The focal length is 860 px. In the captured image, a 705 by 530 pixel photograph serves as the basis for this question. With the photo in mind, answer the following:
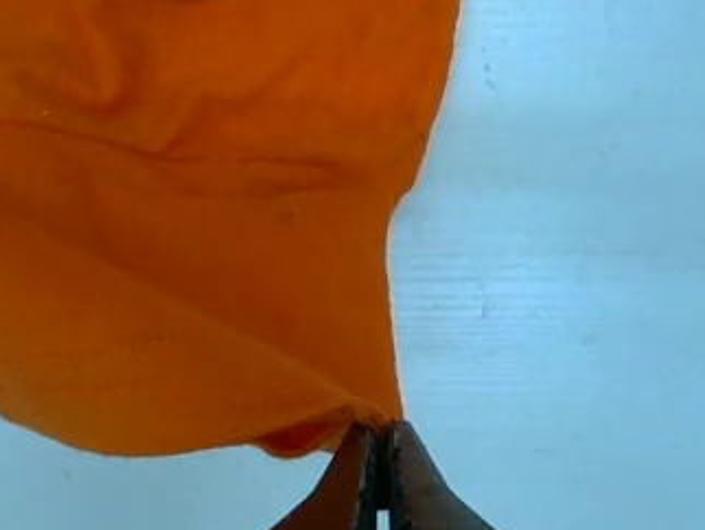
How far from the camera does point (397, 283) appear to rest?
0.29 metres

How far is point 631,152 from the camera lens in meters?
0.29

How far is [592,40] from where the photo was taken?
0.28 metres

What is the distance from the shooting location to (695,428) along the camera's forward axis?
1.030 feet

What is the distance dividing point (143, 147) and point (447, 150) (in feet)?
0.32

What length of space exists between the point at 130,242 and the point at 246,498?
0.10 metres

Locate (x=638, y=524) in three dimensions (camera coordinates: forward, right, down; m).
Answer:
(0.319, 0.110, 0.099)

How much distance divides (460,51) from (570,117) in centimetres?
4.3

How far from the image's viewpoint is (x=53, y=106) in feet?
0.83

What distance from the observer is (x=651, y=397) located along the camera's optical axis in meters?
0.31

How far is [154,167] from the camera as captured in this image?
25.9cm

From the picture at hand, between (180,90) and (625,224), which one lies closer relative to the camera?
(180,90)

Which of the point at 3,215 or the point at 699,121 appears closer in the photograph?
the point at 3,215

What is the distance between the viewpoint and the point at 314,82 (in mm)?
260

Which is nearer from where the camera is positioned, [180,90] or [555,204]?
[180,90]

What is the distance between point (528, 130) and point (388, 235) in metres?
0.06

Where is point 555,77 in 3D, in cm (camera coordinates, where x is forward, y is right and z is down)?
(28.5, 6.7, -6.1)
